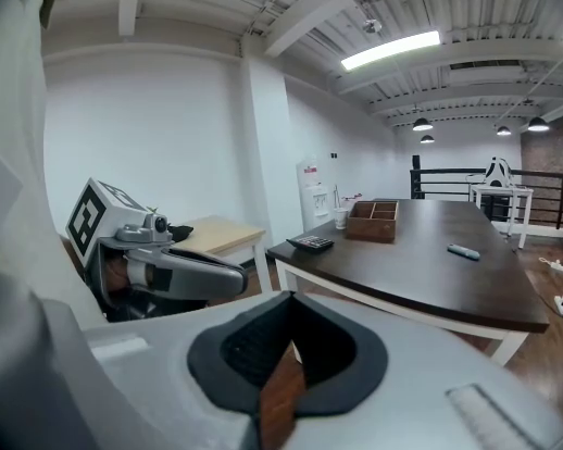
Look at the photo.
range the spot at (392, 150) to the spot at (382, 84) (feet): 10
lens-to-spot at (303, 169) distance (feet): 7
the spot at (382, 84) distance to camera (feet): 8
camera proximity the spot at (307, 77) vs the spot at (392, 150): spot at (307, 77)
